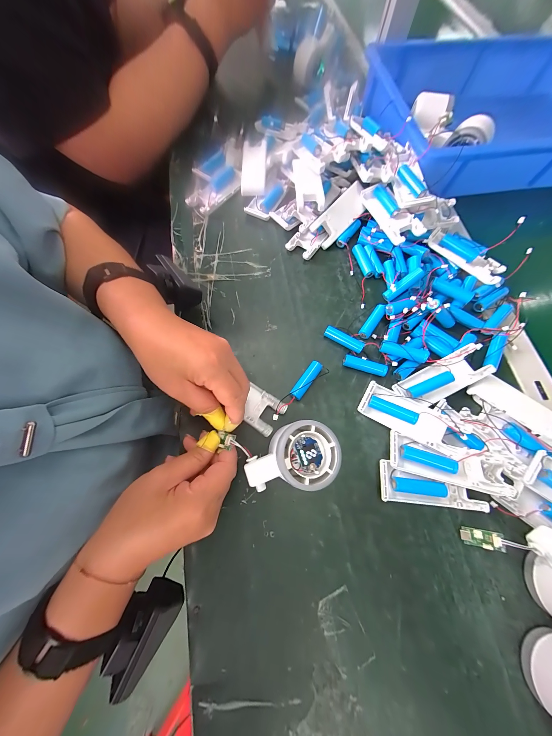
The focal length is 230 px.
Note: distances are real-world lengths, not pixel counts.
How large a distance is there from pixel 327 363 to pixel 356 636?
0.259 meters

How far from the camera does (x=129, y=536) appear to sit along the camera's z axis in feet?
0.570

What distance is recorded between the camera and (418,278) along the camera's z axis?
0.964 ft

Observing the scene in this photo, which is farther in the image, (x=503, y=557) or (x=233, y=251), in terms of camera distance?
(x=233, y=251)

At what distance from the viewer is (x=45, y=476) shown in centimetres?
17.3

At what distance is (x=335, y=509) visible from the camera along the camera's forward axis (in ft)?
0.791

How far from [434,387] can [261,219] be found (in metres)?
0.341

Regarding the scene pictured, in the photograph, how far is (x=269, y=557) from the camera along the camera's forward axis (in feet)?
0.738

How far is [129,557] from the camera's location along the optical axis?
17.5 centimetres

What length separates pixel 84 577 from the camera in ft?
0.546

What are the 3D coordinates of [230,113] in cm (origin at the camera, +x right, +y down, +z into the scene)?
(-9.8, -54.8, 50.2)

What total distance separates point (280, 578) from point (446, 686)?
15.9cm

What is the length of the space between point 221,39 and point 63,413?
2.822 feet

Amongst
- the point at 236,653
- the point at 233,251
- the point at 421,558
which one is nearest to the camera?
the point at 236,653

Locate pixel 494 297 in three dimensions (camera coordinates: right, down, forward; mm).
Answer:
(287, -92, 306)

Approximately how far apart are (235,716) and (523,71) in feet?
3.326

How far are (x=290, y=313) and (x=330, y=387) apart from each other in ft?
0.367

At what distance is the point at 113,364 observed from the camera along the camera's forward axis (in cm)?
23.3

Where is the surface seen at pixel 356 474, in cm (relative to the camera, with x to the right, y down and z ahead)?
(8.6, 11.4, 25.1)

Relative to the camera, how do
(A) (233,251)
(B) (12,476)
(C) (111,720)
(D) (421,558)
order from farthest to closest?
(C) (111,720) > (A) (233,251) > (D) (421,558) > (B) (12,476)

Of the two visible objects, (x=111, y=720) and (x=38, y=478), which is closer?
(x=38, y=478)

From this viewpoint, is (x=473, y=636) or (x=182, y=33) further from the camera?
(x=182, y=33)

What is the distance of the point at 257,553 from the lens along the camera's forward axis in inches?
8.90
